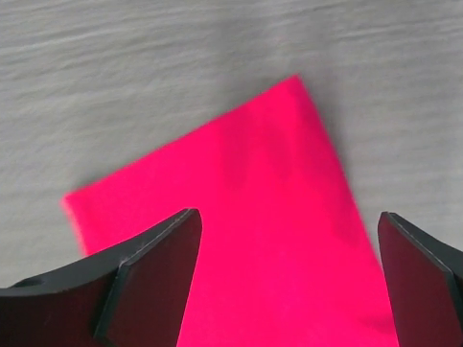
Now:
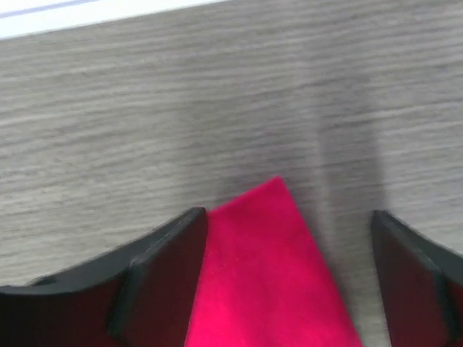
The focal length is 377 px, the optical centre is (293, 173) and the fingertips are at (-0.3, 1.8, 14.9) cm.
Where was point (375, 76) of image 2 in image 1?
[370, 1]
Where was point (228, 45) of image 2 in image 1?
out of view
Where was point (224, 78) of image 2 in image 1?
[256, 2]
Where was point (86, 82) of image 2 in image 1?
[150, 4]
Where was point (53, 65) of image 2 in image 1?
out of view
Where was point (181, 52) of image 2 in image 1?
out of view
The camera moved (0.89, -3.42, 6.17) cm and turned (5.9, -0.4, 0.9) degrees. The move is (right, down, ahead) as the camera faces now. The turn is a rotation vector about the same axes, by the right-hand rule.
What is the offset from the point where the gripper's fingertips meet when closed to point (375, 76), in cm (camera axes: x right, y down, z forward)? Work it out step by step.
Same point in image 1: (370, 1)
Lens distortion: small
With the camera's turn undone = (370, 1) rotated by (-5.9, 0.4, -0.9) degrees = (367, 45)
Parallax in y = 45 - 76 = -31 px
Pixels from centre = 45 - 173 = -128 px
Depth = (focal length * move down - pixels from centre * move ahead) / parallax = (377 * (-3.42) - (-128) * 6.17) / (-31) = (-1289.34 - (-789.76)) / (-31) = -499.58 / (-31) = 16.1 cm
Right of the camera = (x - centre x) * depth / focal length = (375 - 293) * 16.1 / 377 = 3.5 cm
Down from the camera = (y - centre y) * depth / focal length = (76 - 173) * 16.1 / 377 = -4.1 cm
Offset = (right, down, depth) - fingertips = (3.5, -4.1, 16.1) - (-0.3, 1.8, 14.9) = (3.8, -5.9, 1.2) cm
Between the fingers? no
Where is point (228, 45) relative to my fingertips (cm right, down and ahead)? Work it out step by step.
Same point in image 1: out of view, so can't triangulate
Depth by eye ~ 16.0 cm
Right of the camera = (x - centre x) * depth / focal length = (228 - 293) * 16.0 / 377 = -2.8 cm
Down from the camera = (y - centre y) * depth / focal length = (45 - 173) * 16.0 / 377 = -5.4 cm
Offset = (right, down, depth) - fingertips = (-2.8, -5.4, 16.0) - (-0.3, 1.8, 14.9) = (-2.5, -7.2, 1.1) cm
Between the fingers? no
